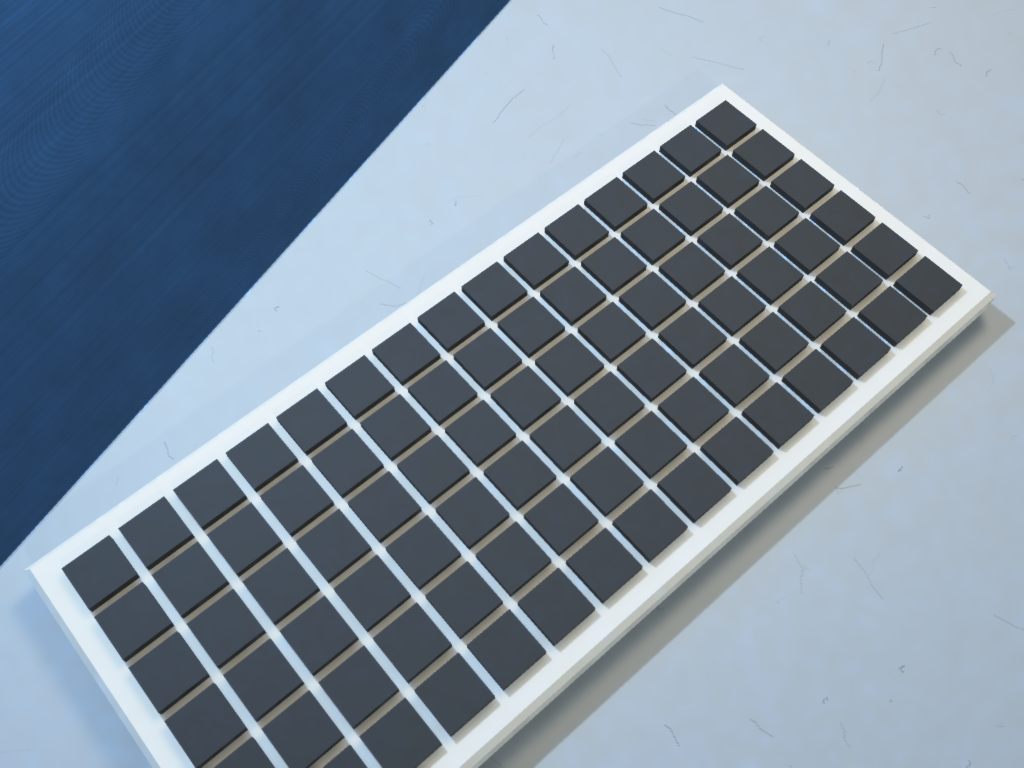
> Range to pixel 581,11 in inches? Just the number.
16.9
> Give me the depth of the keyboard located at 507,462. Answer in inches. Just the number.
12.3
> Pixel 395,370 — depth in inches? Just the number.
12.9
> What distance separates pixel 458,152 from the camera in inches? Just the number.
15.5
